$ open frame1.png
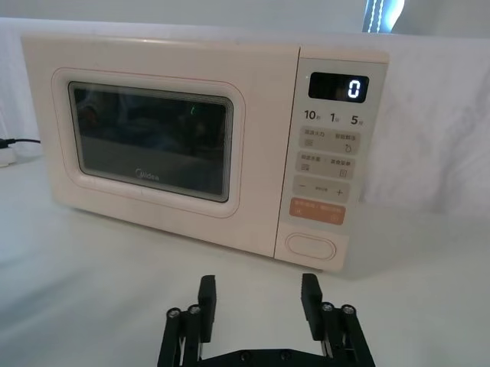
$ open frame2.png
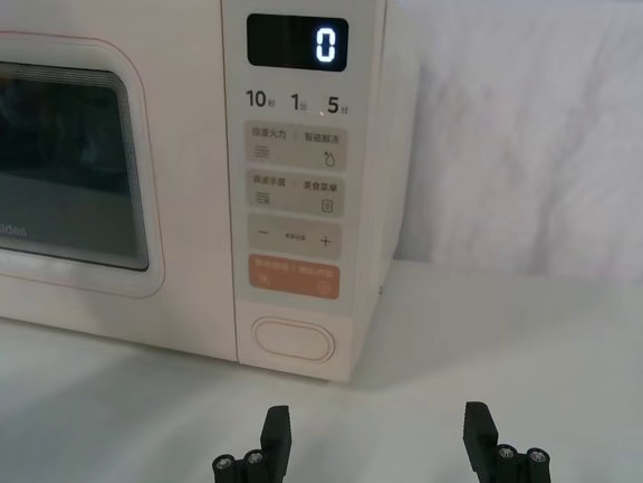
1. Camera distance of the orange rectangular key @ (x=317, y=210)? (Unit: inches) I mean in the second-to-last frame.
approximately 13.0 in
